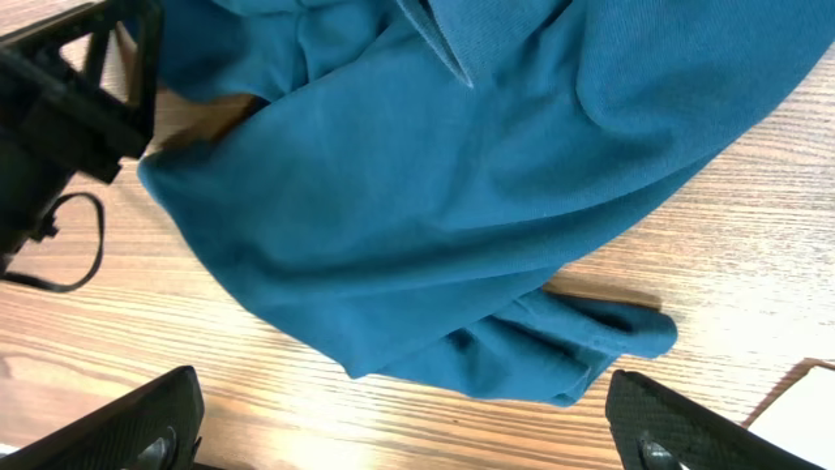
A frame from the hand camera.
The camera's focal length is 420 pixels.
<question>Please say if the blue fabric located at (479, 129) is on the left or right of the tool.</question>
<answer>Measured against the claw, the blue fabric lies right.</answer>
